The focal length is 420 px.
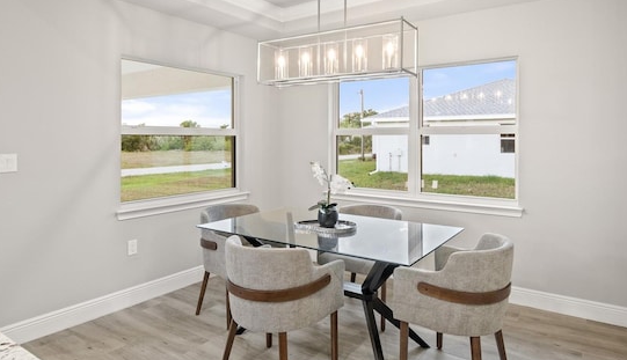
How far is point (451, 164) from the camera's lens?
3905mm

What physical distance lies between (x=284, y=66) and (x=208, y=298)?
6.97 ft

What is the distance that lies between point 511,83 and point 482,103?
290 mm

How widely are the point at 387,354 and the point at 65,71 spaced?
3.03 meters

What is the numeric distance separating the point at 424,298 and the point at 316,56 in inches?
69.0

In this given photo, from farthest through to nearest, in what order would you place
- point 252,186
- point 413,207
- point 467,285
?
point 252,186
point 413,207
point 467,285

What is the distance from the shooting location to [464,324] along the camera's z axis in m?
2.11

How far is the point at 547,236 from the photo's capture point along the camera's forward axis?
3323 mm

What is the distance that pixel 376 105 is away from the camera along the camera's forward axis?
172 inches

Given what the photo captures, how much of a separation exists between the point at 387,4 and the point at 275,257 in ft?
8.53

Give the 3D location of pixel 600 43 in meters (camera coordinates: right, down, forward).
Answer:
(2.16, -1.03, 3.03)

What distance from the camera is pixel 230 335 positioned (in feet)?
7.97

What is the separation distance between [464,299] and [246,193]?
300cm

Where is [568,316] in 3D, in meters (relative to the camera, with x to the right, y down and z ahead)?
(2.02, 1.08, 3.20)

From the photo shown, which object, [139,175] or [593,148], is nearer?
[593,148]

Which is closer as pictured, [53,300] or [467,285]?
[467,285]

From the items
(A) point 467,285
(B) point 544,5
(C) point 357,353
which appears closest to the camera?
(A) point 467,285

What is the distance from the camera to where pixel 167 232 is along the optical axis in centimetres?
393

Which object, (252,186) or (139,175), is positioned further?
(252,186)

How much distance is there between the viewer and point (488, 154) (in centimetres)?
369

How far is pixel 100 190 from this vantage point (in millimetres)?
3407

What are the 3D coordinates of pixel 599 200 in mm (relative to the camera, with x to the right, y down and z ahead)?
(2192, 160, 3081)

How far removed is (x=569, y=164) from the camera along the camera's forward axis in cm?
320
